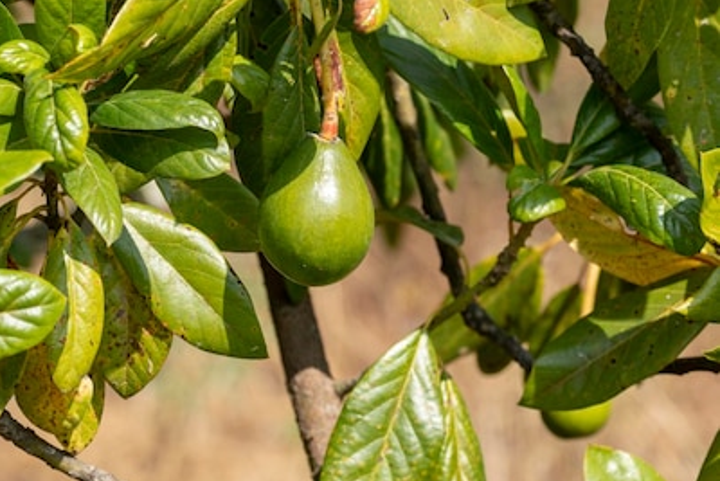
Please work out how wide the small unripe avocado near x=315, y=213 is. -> Somewhere near 0.2 feet.
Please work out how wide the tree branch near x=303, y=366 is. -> Somewhere near 0.1 feet.
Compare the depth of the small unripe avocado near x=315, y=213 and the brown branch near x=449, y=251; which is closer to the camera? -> It's the small unripe avocado.
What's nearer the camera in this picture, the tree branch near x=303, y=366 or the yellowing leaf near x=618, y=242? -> It's the yellowing leaf.
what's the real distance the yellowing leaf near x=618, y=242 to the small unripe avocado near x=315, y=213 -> Estimated: 0.9 feet.
